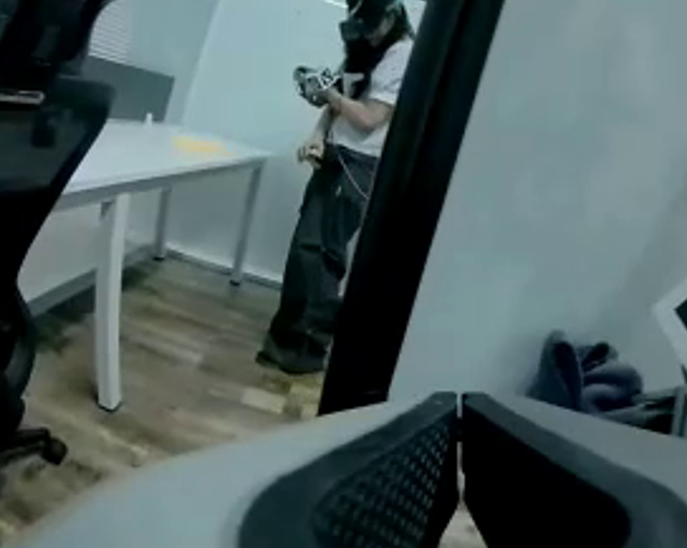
Guess how far the spot at pixel [167, 422] is from the lens. Tell me briefly. Answer: Somewhere near 1.258 m.
How much distance separates the camera from the spot at pixel [473, 198]? Tell me briefly. Answer: About 0.196 m.
Measure how far the spot at pixel [150, 150] and the spot at pixel [473, 198] are from each other. Answer in a sentence. Answer: That's roughly 1.376 m.
The spot at pixel [167, 165] — depth? Tell me briefly. Answer: Depth: 1.172 m.
How far into the scene is the spot at pixel [221, 195], counting from the camera? Tell me briefly. Answer: Depth: 2.175 m.
How far away from the viewer does the spot at pixel [652, 49] sit? Tell me briefly. Answer: Around 0.150 m.
The spot at pixel [407, 107] closer than 0.08 m to the lens? Answer: nope
